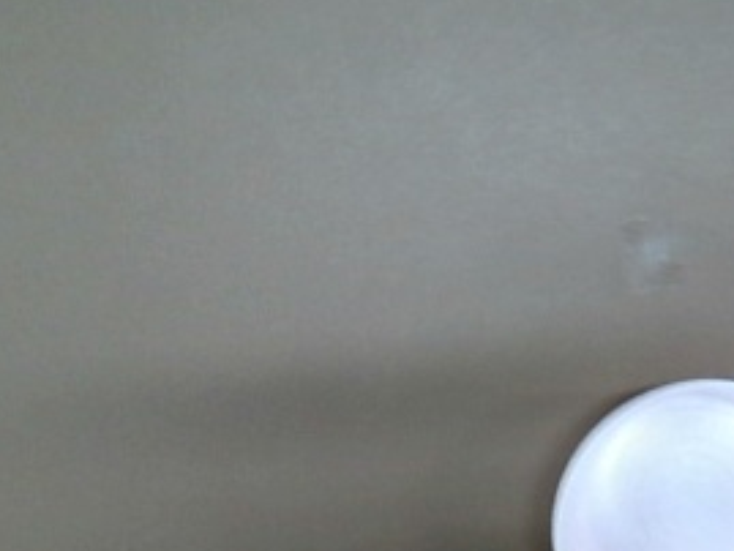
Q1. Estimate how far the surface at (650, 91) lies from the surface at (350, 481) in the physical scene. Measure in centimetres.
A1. 20.4

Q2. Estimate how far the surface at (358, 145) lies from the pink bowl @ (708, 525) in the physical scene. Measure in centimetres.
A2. 21.5

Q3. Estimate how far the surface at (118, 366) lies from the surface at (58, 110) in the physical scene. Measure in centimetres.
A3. 10.4

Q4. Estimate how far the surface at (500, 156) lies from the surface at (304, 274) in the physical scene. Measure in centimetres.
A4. 9.3

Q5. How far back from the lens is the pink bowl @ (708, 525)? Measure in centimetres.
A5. 43.0

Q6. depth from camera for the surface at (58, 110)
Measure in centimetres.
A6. 45.4

